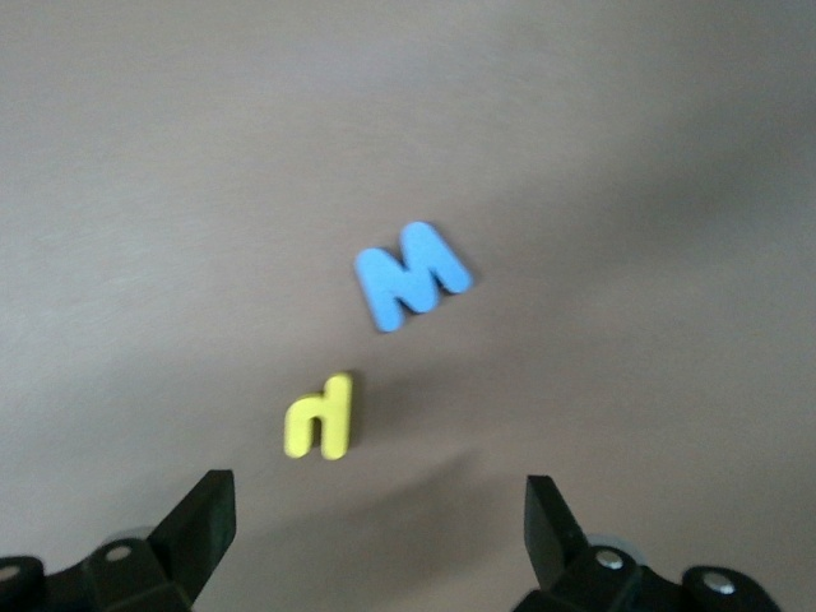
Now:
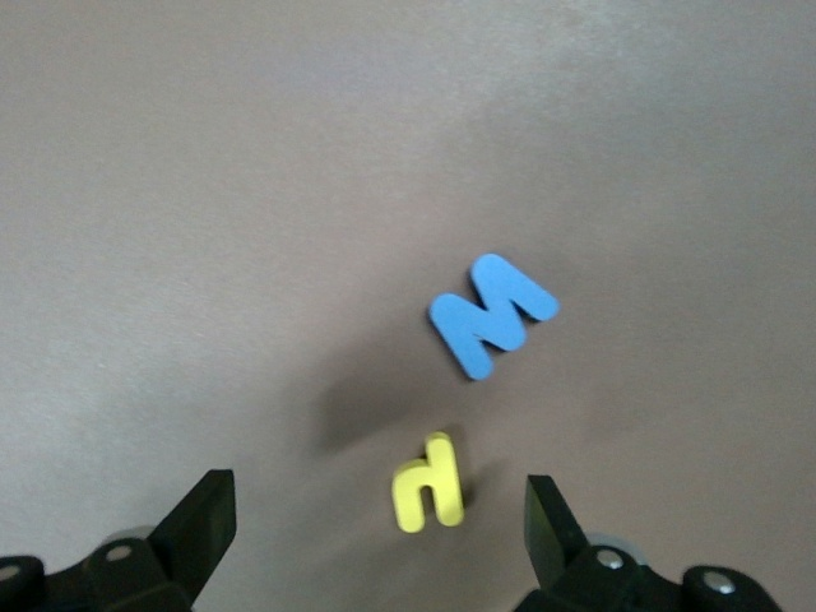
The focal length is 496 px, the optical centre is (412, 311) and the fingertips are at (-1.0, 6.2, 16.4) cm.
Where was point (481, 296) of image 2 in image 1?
[404, 258]
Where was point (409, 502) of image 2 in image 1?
[299, 430]
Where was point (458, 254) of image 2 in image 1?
[390, 218]
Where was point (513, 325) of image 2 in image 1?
[427, 291]
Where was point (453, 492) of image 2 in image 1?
[341, 427]
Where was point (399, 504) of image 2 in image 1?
[289, 430]
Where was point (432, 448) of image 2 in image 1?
[332, 384]
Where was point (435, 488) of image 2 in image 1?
[326, 421]
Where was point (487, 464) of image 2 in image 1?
[381, 409]
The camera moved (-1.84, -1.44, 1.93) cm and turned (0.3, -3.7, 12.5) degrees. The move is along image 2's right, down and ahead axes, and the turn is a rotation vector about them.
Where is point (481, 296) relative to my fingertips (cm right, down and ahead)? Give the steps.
Match in image 1: (404, 258)
Lens distortion: small
Without the rotation = (404, 258) rotated by (-0.3, 3.7, -12.5) degrees = (425, 260)
Disparity in x = 425 - 481 = -56 px
Pixels from centre = 425 - 412 = 13 px
Depth = (focal length · move right - pixels from centre · move ahead) / disparity = (496 · (-1.84) - 13 · 1.93) / (-56) = (-912.64 - 25.09) / (-56) = -937.73 / (-56) = 16.7 cm
Right of the camera = (x - centre x) · depth / focal length = (481 - 412) · 16.7 / 496 = 2.3 cm
Down from the camera = (y - centre y) · depth / focal length = (296 - 311) · 16.7 / 496 = -0.5 cm
From the fingertips = (right, down, depth) - fingertips = (2.3, -0.5, 16.7) - (-1.0, 6.2, 16.4) = (3.3, -6.7, 0.3) cm
Between the fingers? no
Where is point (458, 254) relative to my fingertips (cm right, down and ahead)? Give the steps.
Match in image 1: (390, 218)
Lens distortion: small
Without the rotation = (390, 218) rotated by (-0.3, 3.7, -12.5) degrees = (403, 224)
Disparity in x = 403 - 458 = -55 px
Pixels from centre = 403 - 412 = -9 px
Depth = (focal length · move right - pixels from centre · move ahead) / disparity = (496 · (-1.84) - (-9) · 1.93) / (-55) = (-912.64 - (-17.37)) / (-55) = -895.27 / (-55) = 16.3 cm
Right of the camera = (x - centre x) · depth / focal length = (458 - 412) · 16.3 / 496 = 1.5 cm
Down from the camera = (y - centre y) · depth / focal length = (254 - 311) · 16.3 / 496 = -1.9 cm
From the fingertips = (right, down, depth) - fingertips = (1.5, -1.9, 16.3) - (-1.0, 6.2, 16.4) = (2.5, -8.1, -0.1) cm
Between the fingers? no
